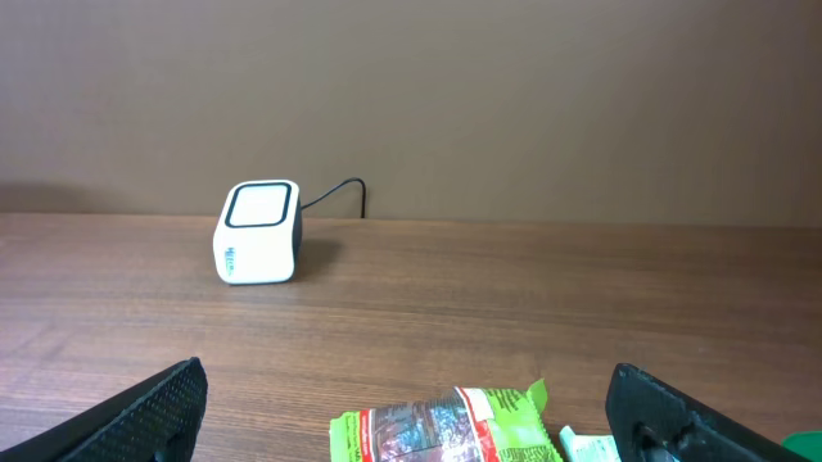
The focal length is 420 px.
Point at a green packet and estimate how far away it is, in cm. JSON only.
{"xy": [478, 425], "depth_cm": 24.0}
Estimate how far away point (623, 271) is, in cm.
48.5
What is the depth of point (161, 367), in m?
0.363
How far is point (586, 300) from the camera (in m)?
0.435
